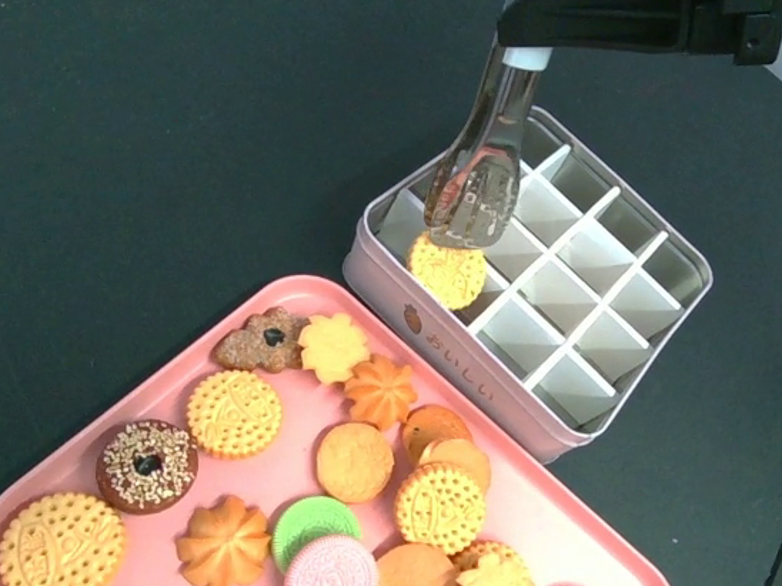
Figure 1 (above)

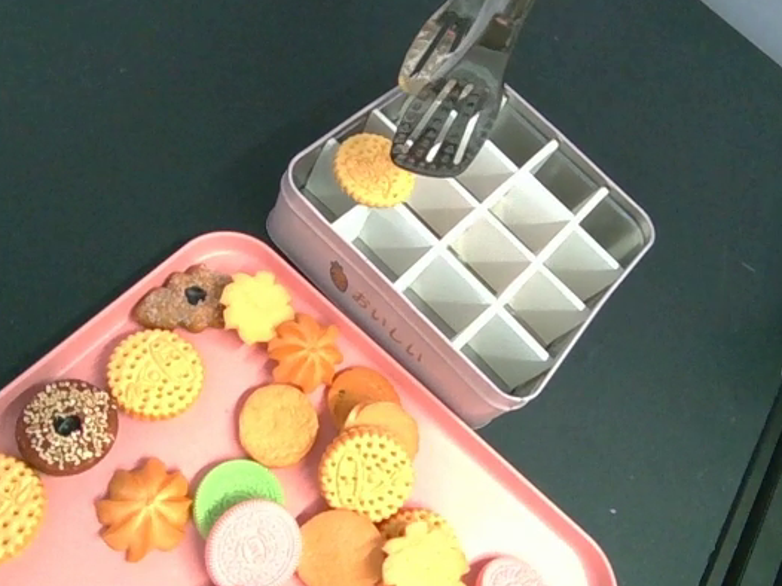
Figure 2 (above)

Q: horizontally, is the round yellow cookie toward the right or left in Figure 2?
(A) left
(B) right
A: A
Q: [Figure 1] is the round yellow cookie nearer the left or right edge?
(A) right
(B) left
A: B
